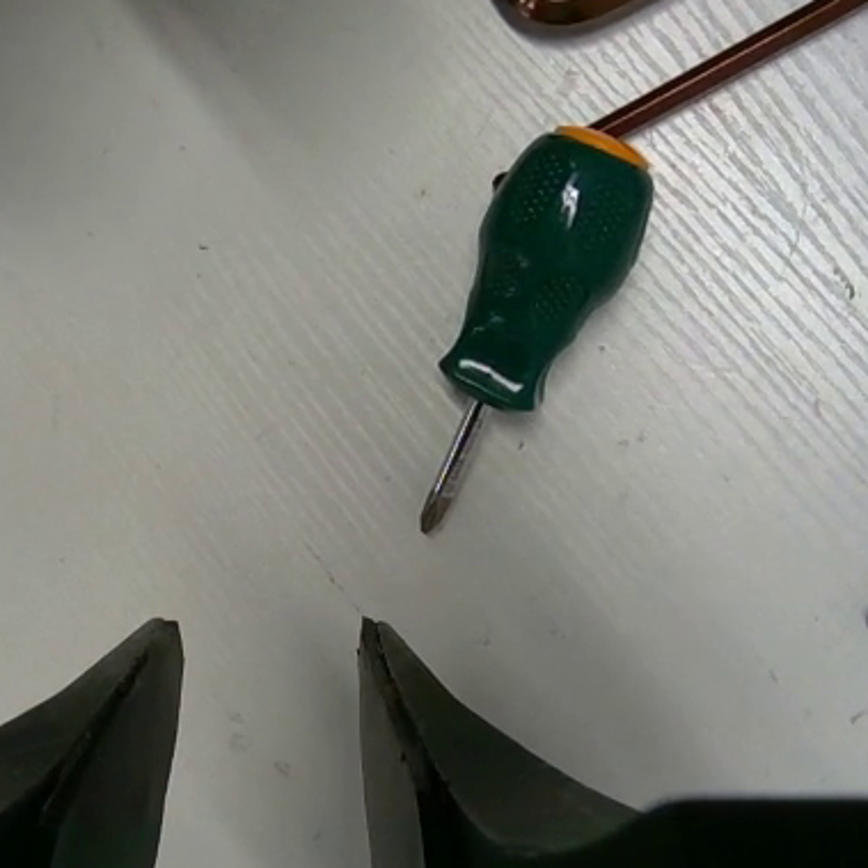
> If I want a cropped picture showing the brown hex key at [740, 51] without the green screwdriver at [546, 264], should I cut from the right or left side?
left
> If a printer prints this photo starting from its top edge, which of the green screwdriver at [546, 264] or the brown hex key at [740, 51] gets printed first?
the brown hex key
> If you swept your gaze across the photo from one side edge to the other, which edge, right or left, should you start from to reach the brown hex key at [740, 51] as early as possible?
right
